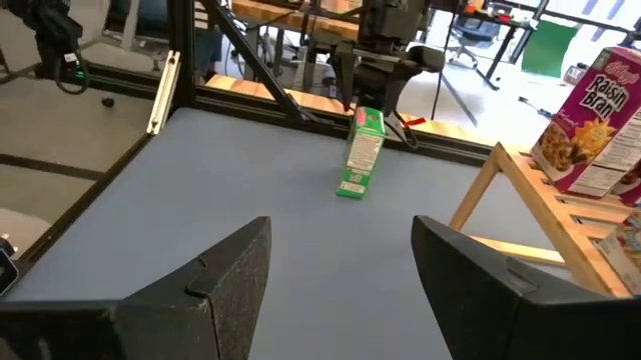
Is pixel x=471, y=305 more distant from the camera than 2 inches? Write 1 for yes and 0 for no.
1
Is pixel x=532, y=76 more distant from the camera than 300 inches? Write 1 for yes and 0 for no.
0
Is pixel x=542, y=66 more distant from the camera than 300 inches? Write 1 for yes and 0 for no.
0
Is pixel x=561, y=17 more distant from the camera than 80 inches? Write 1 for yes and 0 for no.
1
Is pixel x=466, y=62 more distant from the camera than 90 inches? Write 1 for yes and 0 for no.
1
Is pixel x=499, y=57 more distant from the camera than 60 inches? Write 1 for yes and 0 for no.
1
